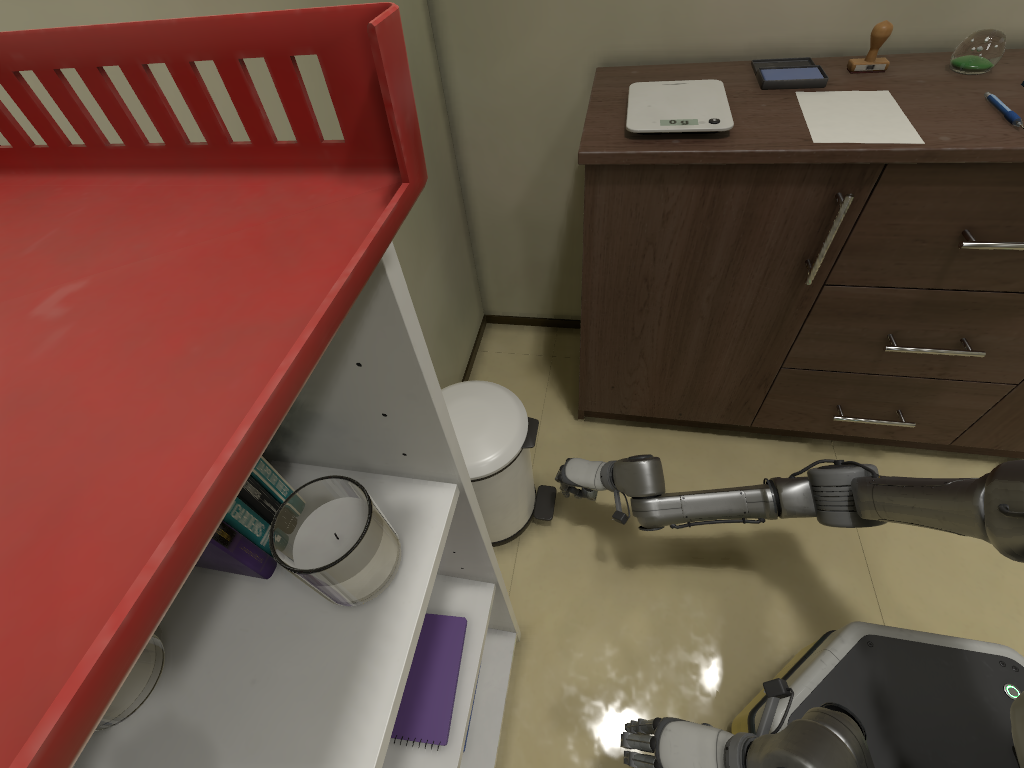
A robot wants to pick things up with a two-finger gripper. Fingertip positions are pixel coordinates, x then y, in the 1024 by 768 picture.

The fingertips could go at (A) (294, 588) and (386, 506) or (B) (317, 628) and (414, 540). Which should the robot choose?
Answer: A

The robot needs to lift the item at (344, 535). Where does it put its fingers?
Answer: [[306, 593], [388, 512]]

